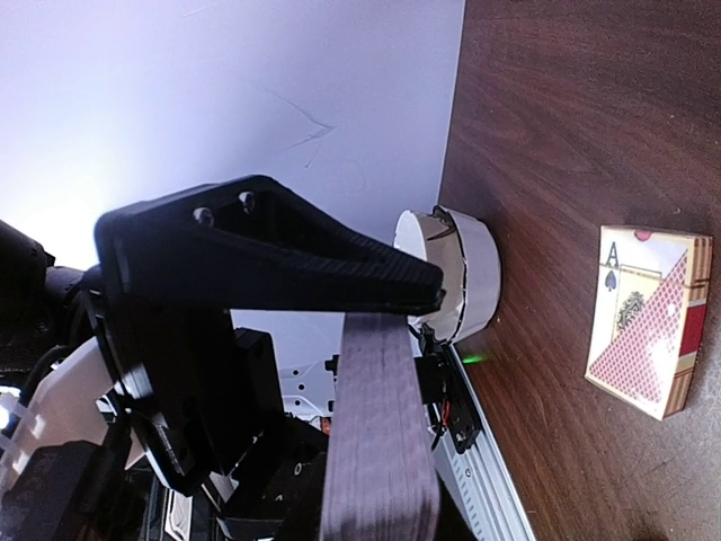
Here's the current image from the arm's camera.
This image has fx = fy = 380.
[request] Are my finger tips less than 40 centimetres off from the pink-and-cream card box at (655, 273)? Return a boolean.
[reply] True
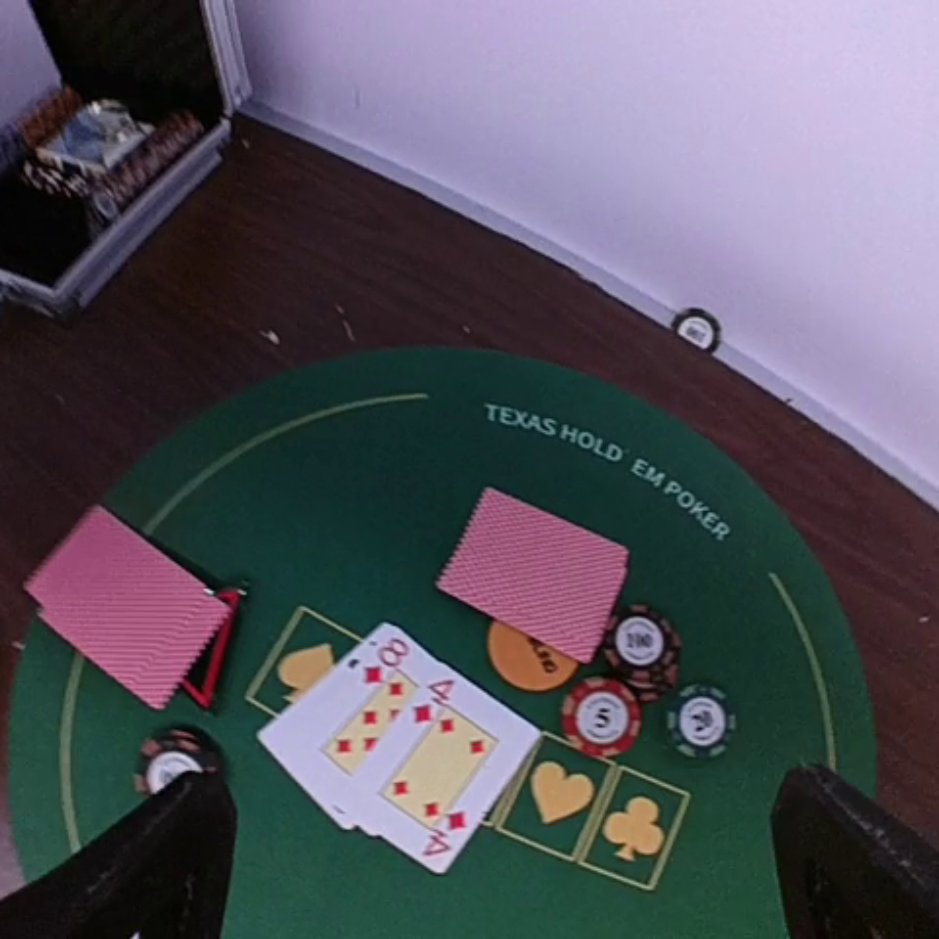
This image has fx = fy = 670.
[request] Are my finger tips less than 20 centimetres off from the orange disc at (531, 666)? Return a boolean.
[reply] False
